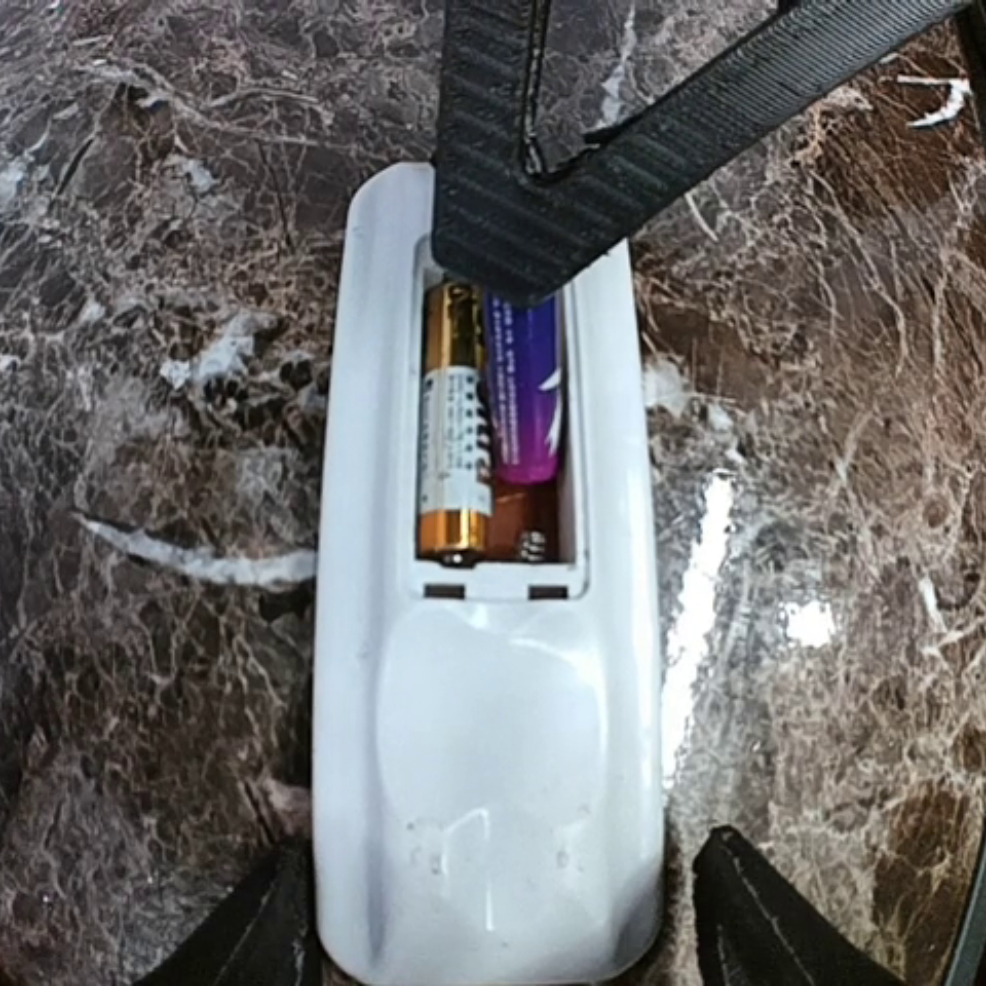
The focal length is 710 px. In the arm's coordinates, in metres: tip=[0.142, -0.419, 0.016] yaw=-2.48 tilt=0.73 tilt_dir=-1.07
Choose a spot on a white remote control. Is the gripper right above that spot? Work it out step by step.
White remote control: at (481, 699)
Where the gripper would land: (511, 869)
Error right in the image ≈ -0.006 m
Error up in the image ≈ 0.025 m
Image right, in the arm's axes = (cos(yaw), sin(yaw)) = (cos(-2.48), sin(-2.48)) = (-0.789, -0.614)
Image up, in the arm's axes = (-sin(yaw), cos(yaw)) = (0.614, -0.789)
Move = error right · image right + error up · image up = -0.006 · (-0.789, -0.614) + 0.025 · (0.614, -0.789) = (0.020, -0.016) m
Goal = tip + move = (0.142, -0.419) + (0.020, -0.016) = (0.162, -0.435) m
Distance to move = √(0.020² + (-0.016)²) = 0.026 m
Lined up (within 0.02 m)? 0.026 ≥ 0.02, so no
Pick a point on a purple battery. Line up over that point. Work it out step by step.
Purple battery: at (524, 391)
Where the gripper would land: (511, 869)
Error right in the image ≈ 0.000 m
Error up in the image ≈ 0.067 m
Image right, in the arm's axes = (cos(yaw), sin(yaw)) = (cos(-2.48), sin(-2.48)) = (-0.789, -0.614)
Image up, in the arm's axes = (-sin(yaw), cos(yaw)) = (0.614, -0.789)
Move = error right · image right + error up · image up = 0.000 · (-0.789, -0.614) + 0.067 · (0.614, -0.789) = (0.041, -0.053) m
Goal = tip + move = (0.142, -0.419) + (0.041, -0.053) = (0.183, -0.472) m
Distance to move = √(0.041² + (-0.053)²) = 0.067 m
Already lined up (within 0.02 m)? 0.067 ≥ 0.02, so no
